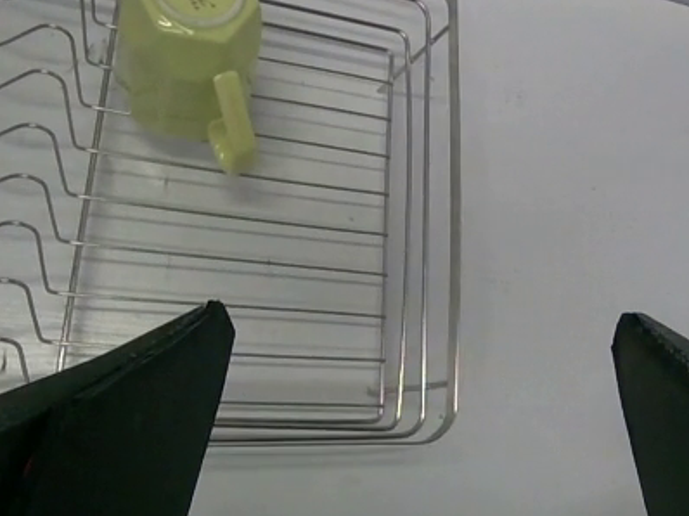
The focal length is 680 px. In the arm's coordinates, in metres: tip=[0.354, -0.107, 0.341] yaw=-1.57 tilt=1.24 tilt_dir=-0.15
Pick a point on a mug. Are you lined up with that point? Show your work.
Mug: at (191, 12)
Going straight down, the gripper lands at: (239, 417)
Offset right in the image ≈ -0.062 m
Offset up in the image ≈ 0.192 m
Image right, in the arm's axes = (cos(yaw), sin(yaw)) = (cos(-1.57), sin(-1.57)) = (0.001, -1.000)
Image up, in the arm's axes = (-sin(yaw), cos(yaw)) = (1.000, 0.001)
Move = offset right * image right + offset up * image up = -0.062 * (0.001, -1.000) + 0.192 * (1.000, 0.001) = (0.192, 0.062) m
Target = tip + move = (0.354, -0.107) + (0.192, 0.062) = (0.546, -0.045) m
Distance to move = sqrt(0.192^2 + 0.062^2) = 0.202 m
Lined up (within 0.02 m)? 0.202 >= 0.02, so no
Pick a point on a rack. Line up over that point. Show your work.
Rack: at (59, 229)
Going straight down, the gripper lands at: (239, 417)
Offset right in the image ≈ -0.122 m
Offset up in the image ≈ 0.109 m
Image right, in the arm's axes = (cos(yaw), sin(yaw)) = (cos(-1.57), sin(-1.57)) = (0.001, -1.000)
Image up, in the arm's axes = (-sin(yaw), cos(yaw)) = (1.000, 0.001)
Move = offset right * image right + offset up * image up = -0.122 * (0.001, -1.000) + 0.109 * (1.000, 0.001) = (0.109, 0.122) m
Target = tip + move = (0.354, -0.107) + (0.109, 0.122) = (0.463, 0.015) m
Distance to move = sqrt(0.109^2 + 0.122^2) = 0.164 m
Lined up before moving (within 0.02 m)? 0.164 >= 0.02, so no
